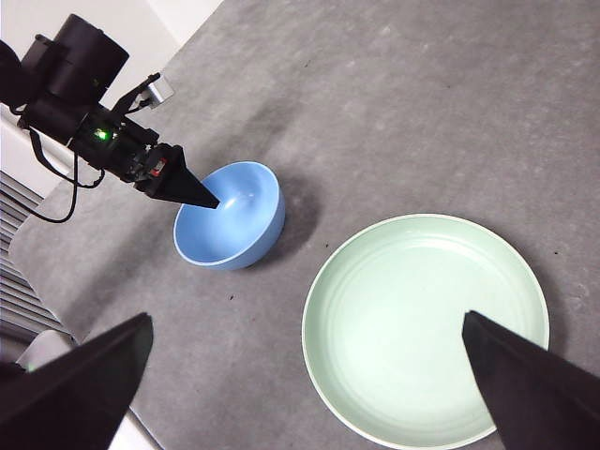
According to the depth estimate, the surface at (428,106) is 50 cm from the camera.
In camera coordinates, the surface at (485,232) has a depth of 37 cm.
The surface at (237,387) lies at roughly 41 cm from the camera.
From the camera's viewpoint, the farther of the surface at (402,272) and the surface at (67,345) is the surface at (67,345).
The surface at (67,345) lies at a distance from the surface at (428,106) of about 54 cm.
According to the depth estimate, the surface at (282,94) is 63 cm from the camera.
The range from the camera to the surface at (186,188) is 47 cm.
